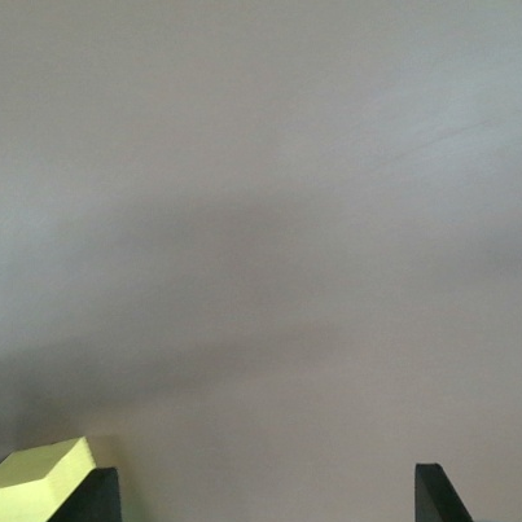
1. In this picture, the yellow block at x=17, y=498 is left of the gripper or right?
left
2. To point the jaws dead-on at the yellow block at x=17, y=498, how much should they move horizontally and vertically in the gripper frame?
left 18.8 centimetres / down 10.7 centimetres
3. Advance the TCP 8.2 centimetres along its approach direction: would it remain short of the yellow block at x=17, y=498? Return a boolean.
true
